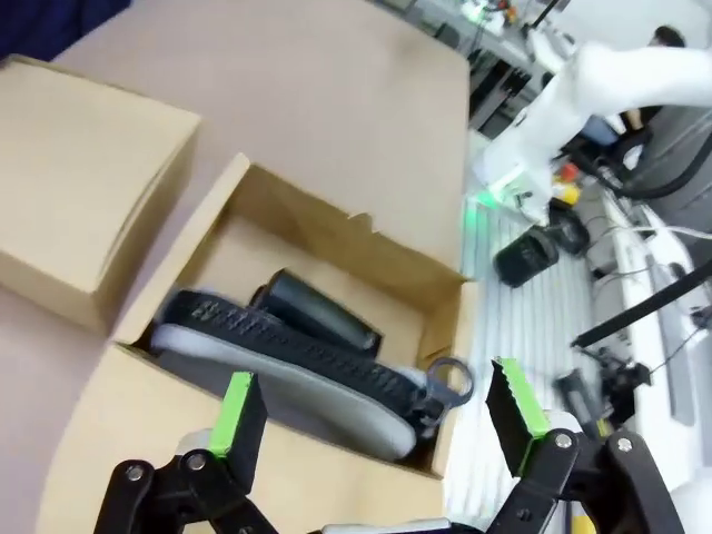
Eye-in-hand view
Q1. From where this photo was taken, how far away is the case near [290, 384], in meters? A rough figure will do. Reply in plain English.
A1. The distance from the camera to the case near [290, 384] is 0.25 metres.

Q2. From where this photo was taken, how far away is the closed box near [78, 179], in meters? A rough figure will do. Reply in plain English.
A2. The distance from the camera to the closed box near [78, 179] is 0.24 metres.

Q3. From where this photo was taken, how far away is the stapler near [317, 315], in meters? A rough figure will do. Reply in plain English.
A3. The distance from the camera to the stapler near [317, 315] is 0.30 metres.

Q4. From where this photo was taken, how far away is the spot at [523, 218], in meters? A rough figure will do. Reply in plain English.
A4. The distance from the camera to the spot at [523, 218] is 0.84 metres.

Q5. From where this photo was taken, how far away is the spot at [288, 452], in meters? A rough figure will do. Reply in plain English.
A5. The distance from the camera to the spot at [288, 452] is 0.23 metres.

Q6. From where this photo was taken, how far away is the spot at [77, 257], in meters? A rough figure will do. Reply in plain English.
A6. The distance from the camera to the spot at [77, 257] is 0.22 metres.

